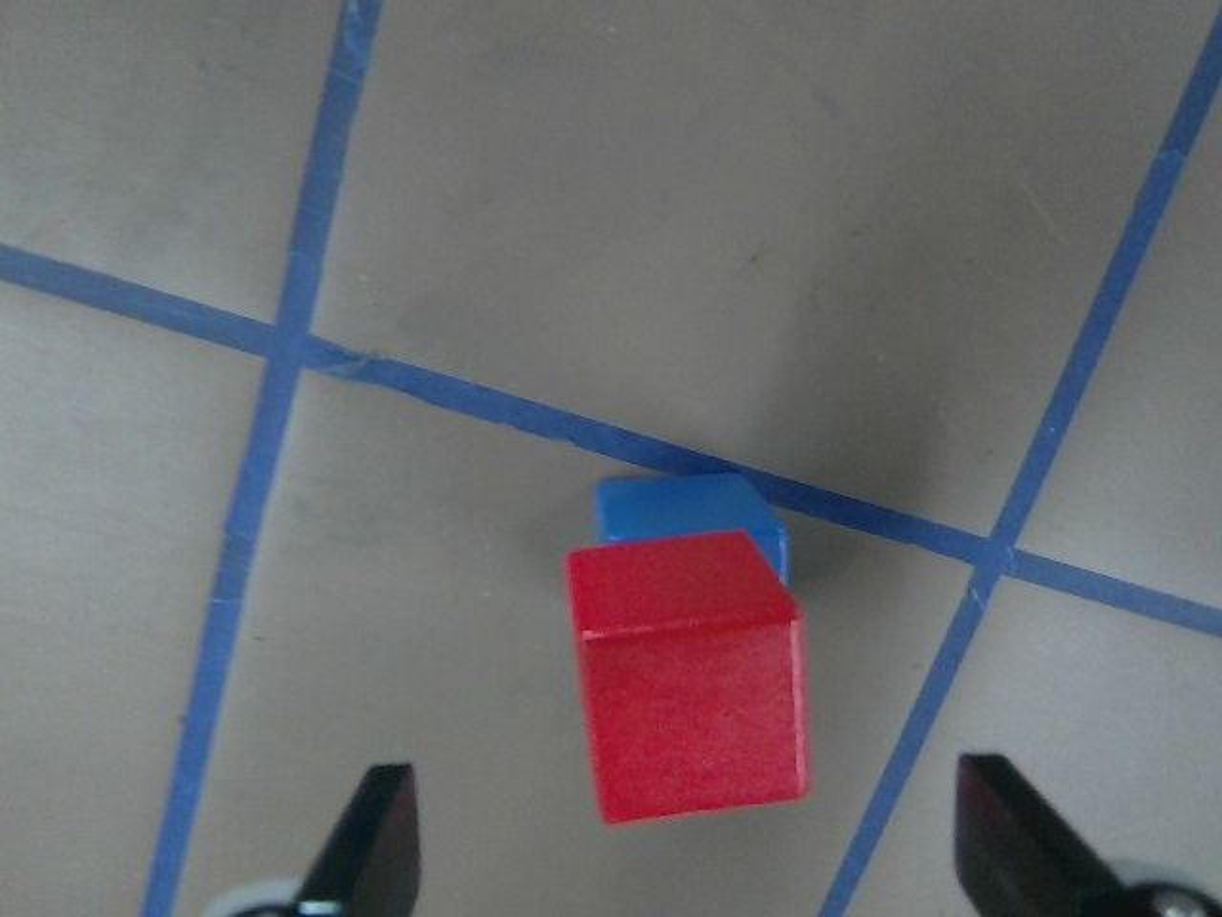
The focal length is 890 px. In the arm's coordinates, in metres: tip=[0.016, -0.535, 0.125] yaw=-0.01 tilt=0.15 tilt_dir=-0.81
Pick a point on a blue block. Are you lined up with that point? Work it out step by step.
Blue block: at (638, 507)
Spot straight below the gripper: (655, 699)
Error right in the picture ≈ 0.007 m
Error up in the picture ≈ 0.023 m
Picture right, in the arm's axes = (cos(yaw), sin(yaw)) = (cos(-0.01), sin(-0.01)) = (1.000, -0.010)
Picture up, in the arm's axes = (-sin(yaw), cos(yaw)) = (0.010, 1.000)
Move = error right · picture right + error up · picture up = 0.007 · (1.000, -0.010) + 0.023 · (0.010, 1.000) = (0.007, 0.023) m
Target = tip + move = (0.016, -0.535) + (0.007, 0.023) = (0.023, -0.512) m
Distance to move = √(0.007² + 0.023²) = 0.024 m
Lined up (within 0.02 m)? 0.024 ≥ 0.02, so no
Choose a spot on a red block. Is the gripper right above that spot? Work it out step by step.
Red block: at (690, 625)
Spot straight below the gripper: (655, 699)
Error right in the picture ≈ 0.009 m
Error up in the picture ≈ 0.015 m
Picture right, in the arm's axes = (cos(yaw), sin(yaw)) = (cos(-0.01), sin(-0.01)) = (1.000, -0.010)
Picture up, in the arm's axes = (-sin(yaw), cos(yaw)) = (0.010, 1.000)
Move = error right · picture right + error up · picture up = 0.009 · (1.000, -0.010) + 0.015 · (0.010, 1.000) = (0.009, 0.015) m
Target = tip + move = (0.016, -0.535) + (0.009, 0.015) = (0.025, -0.520) m
Distance to move = √(0.009² + 0.015²) = 0.017 m
Lined up (within 0.02 m)? 0.017 < 0.02, so yes
